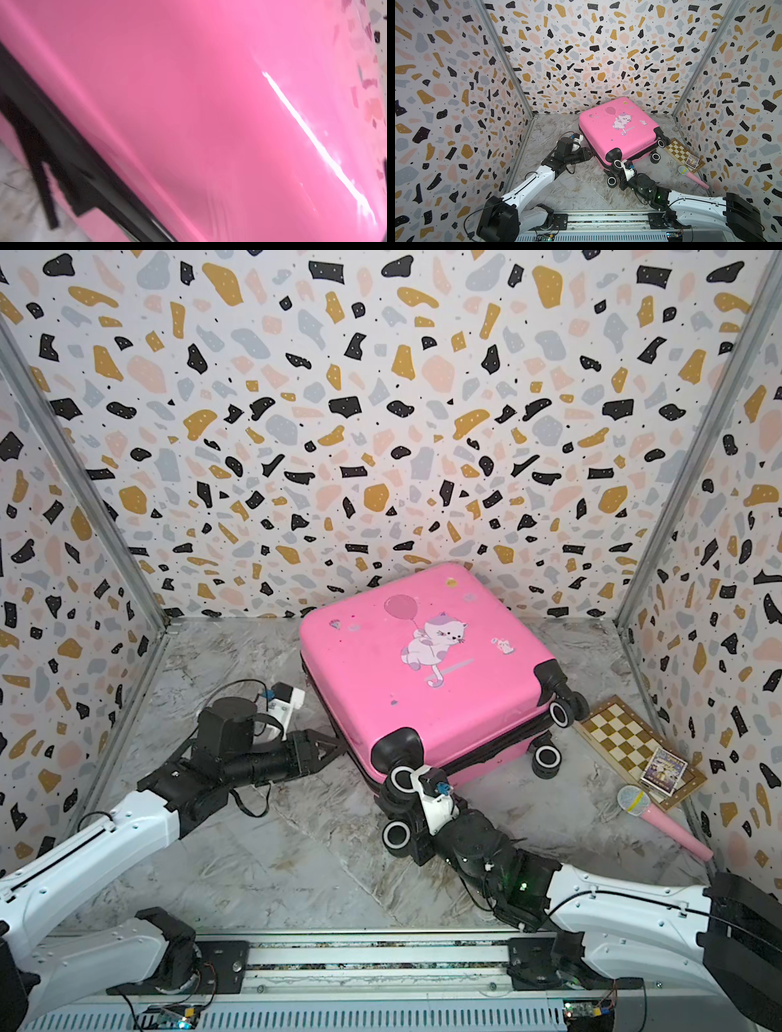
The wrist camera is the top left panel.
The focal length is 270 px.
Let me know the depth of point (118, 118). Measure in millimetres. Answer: I'd estimate 97 mm.
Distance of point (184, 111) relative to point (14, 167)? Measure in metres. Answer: Somewhere around 0.196 m.
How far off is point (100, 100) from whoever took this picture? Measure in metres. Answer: It's about 0.093 m away.
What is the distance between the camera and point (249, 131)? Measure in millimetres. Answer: About 84 mm from the camera.
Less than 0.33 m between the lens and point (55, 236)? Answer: Yes.
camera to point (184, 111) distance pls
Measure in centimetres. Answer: Approximately 8.6 cm.
